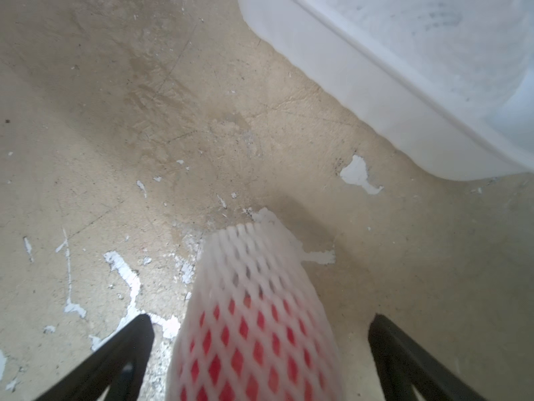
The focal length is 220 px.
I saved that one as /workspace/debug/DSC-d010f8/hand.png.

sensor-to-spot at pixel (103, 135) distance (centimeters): 16.5
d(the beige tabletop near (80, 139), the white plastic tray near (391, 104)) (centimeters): 21.3
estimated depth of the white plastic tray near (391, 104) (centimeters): 12.7
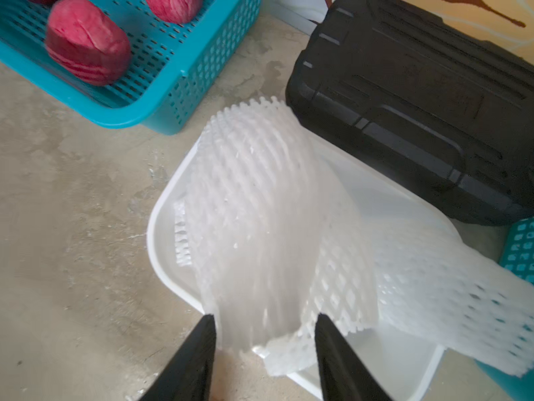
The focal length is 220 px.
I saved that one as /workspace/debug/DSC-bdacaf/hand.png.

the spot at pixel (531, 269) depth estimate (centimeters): 20.4
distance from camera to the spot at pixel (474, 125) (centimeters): 19.9
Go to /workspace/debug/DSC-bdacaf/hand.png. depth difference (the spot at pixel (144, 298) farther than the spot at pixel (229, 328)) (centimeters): 13.8
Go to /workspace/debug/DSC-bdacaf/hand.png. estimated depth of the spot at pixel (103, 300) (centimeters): 23.3
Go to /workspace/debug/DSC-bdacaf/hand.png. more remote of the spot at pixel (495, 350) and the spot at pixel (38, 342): spot at pixel (38, 342)
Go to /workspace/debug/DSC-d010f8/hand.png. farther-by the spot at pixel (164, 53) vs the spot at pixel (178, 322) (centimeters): 2.4
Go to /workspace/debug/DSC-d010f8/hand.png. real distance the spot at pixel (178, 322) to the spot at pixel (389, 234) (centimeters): 15.4
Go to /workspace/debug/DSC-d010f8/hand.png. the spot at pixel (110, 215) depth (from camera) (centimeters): 15.8
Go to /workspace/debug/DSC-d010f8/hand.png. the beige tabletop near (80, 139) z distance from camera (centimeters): 16.4
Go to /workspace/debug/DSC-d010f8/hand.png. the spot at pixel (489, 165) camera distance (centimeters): 11.8
